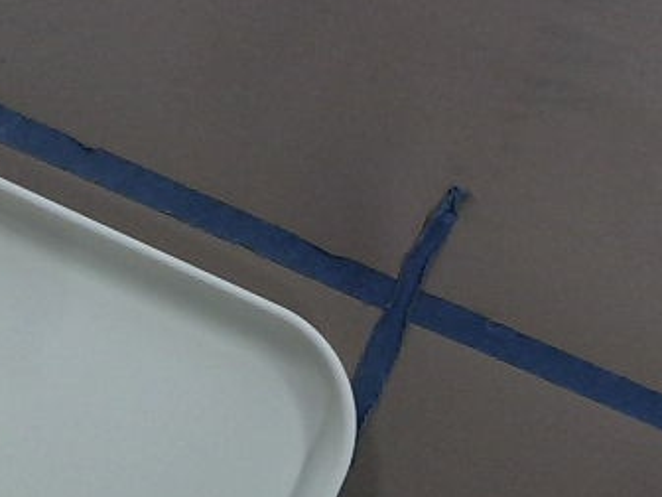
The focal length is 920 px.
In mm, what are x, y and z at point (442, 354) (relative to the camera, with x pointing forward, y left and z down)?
(264, -32, 31)

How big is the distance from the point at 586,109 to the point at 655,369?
0.267 ft

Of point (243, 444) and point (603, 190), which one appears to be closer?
point (243, 444)

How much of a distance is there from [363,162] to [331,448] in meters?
0.083

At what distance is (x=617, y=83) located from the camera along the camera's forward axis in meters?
0.279

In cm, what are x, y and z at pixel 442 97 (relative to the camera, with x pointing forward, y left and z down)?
(27.5, -3.4, -4.6)

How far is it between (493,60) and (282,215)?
81 millimetres

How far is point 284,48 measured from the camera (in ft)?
0.899

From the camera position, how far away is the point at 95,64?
27.0cm

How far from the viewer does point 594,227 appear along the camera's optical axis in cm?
27.2

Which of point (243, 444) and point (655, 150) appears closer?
point (243, 444)

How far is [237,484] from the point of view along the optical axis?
0.828 ft

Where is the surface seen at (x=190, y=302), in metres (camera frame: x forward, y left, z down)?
(0.257, 0.039, 0.015)

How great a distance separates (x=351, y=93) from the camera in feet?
0.897

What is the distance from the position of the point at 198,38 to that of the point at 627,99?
0.132 m

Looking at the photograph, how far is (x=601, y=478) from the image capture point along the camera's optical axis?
262mm

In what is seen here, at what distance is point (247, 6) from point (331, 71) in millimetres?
32

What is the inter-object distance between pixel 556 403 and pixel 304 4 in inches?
5.51

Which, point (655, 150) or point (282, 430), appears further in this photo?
point (655, 150)

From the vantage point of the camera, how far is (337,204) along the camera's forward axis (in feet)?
0.881

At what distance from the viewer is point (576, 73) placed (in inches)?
10.98
